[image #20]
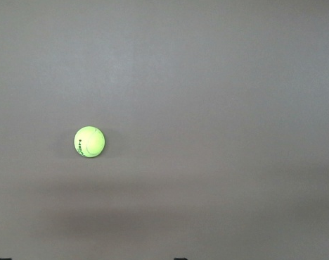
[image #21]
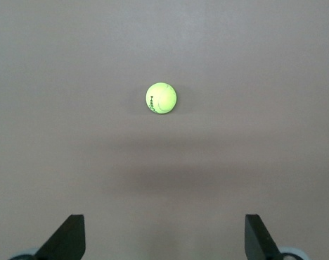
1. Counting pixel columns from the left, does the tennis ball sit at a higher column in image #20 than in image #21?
No.
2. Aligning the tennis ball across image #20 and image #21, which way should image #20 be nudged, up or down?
Up.
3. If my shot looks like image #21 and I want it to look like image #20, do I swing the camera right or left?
Right.
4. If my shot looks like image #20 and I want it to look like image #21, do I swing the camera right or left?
Left.
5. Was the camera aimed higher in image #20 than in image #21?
Yes.
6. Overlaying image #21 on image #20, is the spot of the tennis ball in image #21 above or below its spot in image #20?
Above.
